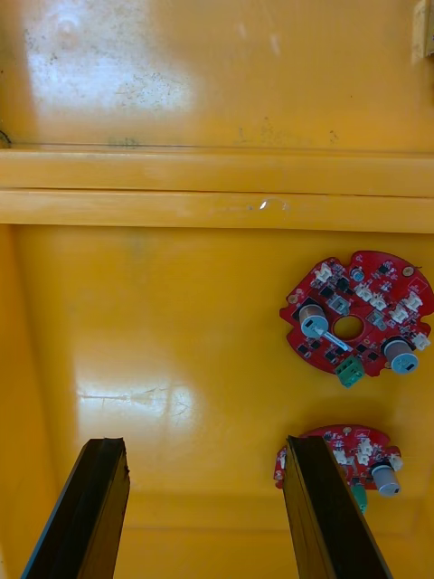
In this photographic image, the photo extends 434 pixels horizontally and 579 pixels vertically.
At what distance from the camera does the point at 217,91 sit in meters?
0.193

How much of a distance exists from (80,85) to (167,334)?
0.517 ft

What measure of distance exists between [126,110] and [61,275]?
0.109 m

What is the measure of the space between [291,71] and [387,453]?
0.263 m

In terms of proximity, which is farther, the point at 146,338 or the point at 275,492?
the point at 275,492

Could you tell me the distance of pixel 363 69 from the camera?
188 millimetres

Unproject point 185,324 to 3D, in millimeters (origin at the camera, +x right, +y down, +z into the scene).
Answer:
(-15, 29, 238)

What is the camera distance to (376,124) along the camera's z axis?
196 millimetres

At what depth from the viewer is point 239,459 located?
0.275 m

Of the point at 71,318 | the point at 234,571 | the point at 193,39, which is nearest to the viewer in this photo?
the point at 193,39

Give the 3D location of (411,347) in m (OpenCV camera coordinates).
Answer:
(0.132, 0.043, 0.228)

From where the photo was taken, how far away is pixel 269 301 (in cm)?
23.1

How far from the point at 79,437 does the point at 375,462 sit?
22.5 cm

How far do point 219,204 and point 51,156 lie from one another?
0.245 feet

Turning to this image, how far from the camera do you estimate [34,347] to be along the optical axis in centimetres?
24.7

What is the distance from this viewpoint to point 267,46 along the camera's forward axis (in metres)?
0.186

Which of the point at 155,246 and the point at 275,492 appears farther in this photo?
the point at 275,492

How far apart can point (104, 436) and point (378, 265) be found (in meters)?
0.230

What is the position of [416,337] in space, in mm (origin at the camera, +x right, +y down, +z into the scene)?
(132, 36, 224)

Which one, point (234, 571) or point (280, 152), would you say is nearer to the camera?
point (280, 152)

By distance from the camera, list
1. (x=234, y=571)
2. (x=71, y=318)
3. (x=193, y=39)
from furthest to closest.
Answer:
(x=234, y=571) > (x=71, y=318) > (x=193, y=39)

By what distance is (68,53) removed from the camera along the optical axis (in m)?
0.189

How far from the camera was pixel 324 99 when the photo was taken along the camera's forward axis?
7.61 inches
